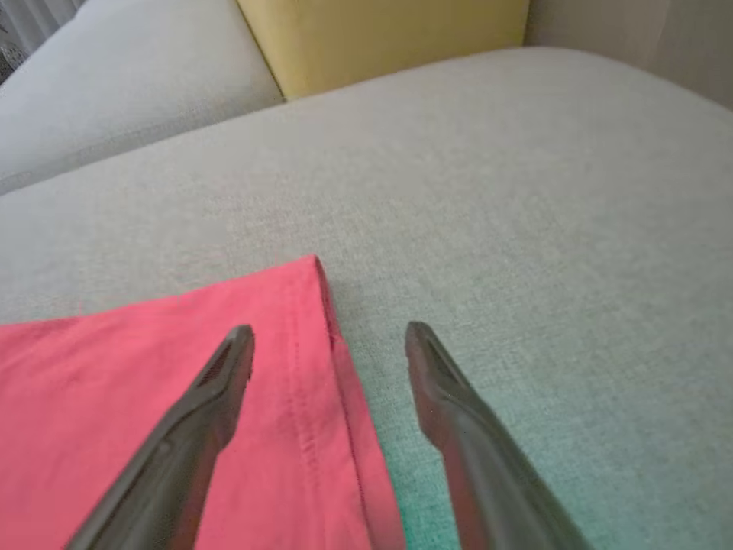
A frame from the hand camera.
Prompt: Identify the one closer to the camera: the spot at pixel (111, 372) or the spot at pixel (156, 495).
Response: The spot at pixel (156, 495).

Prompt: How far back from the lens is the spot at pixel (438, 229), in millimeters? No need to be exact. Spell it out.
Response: Two hundred millimetres.

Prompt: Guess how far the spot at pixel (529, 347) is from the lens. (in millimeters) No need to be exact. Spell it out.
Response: One hundred fifty-three millimetres.

